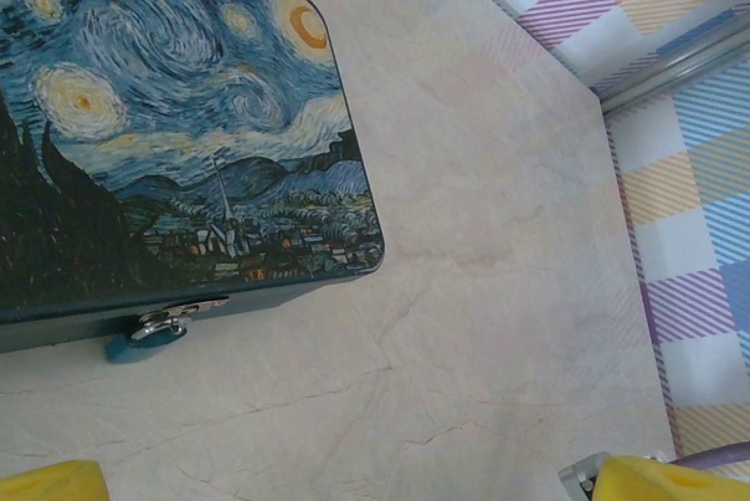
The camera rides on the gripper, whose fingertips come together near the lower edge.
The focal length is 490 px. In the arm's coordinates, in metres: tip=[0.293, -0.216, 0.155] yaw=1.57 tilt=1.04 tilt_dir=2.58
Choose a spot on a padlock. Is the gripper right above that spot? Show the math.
Padlock: pixel (139, 344)
Spot straight below the gripper: (112, 485)
Offset right in the picture ~ -0.007 m (measured parallel to the ground, though from here the point appears right of the landing spot)
Offset up in the picture ~ 0.049 m
Picture right, in the arm's axes = (cos(yaw), sin(yaw)) = (cos(1.57), sin(1.57)) = (0.001, 1.000)
Picture up, in the arm's axes = (-sin(yaw), cos(yaw)) = (-1.000, 0.001)
Move = offset right * picture right + offset up * picture up = -0.007 * (0.001, 1.000) + 0.049 * (-1.000, 0.001) = (-0.049, -0.007) m
New position = tip + move = (0.293, -0.216) + (-0.049, -0.007) = (0.244, -0.223) m
Distance to move = sqrt((-0.049)**2 + (-0.007)**2) = 0.049 m
Lined up (within 0.02 m)? 0.049 >= 0.02, so no
